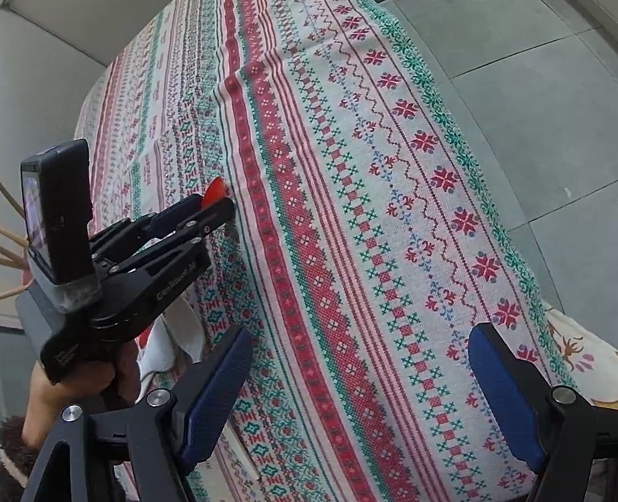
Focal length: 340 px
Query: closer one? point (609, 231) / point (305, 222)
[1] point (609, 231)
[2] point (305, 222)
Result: 2
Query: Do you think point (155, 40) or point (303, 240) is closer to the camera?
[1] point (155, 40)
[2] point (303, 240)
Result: 2
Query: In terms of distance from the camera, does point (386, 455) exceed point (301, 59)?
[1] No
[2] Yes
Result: 1
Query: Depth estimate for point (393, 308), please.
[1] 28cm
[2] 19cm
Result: 2
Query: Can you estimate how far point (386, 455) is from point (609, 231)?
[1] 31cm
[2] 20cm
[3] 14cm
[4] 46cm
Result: 4
